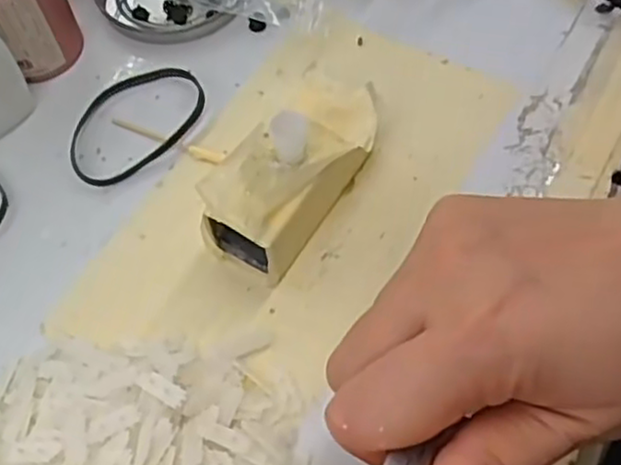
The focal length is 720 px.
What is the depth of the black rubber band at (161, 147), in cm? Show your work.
Edge pixels: (71, 165), (197, 79)
Actual span ≈ 7.0 cm
Span in pixels = √((197 − 71)² + (165 − 79)²) = 153 px
Distance = focal length × actual span / span in pixels = 720 × 7.0 / 153 = 32.9 cm
